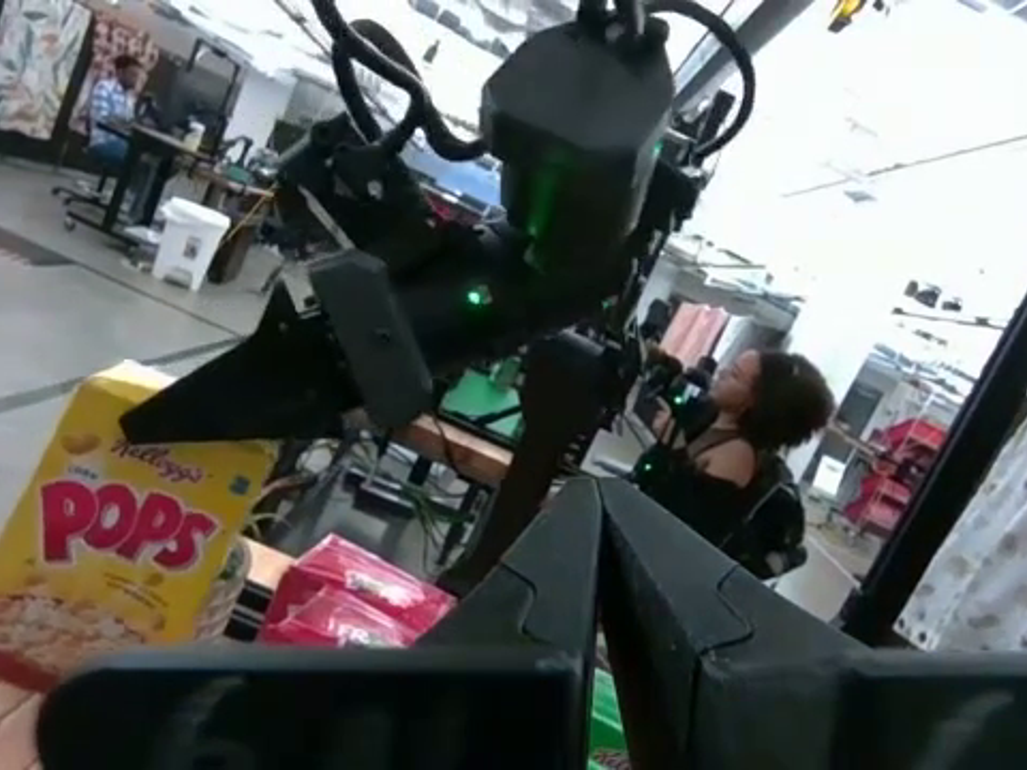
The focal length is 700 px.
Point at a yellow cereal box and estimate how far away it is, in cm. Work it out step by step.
Location: (129, 516)
Edges: (22, 500), (206, 591)
Apparent size = sqrt((206 - 22)**2 + (591 - 500)**2) = 205 px
True size ~ 7.5 cm
Depth = focal length * true size / apparent size = 700 * 7.5 / 205 = 25.6 cm
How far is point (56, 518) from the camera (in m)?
0.262
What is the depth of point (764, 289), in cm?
465.6
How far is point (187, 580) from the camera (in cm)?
27.4
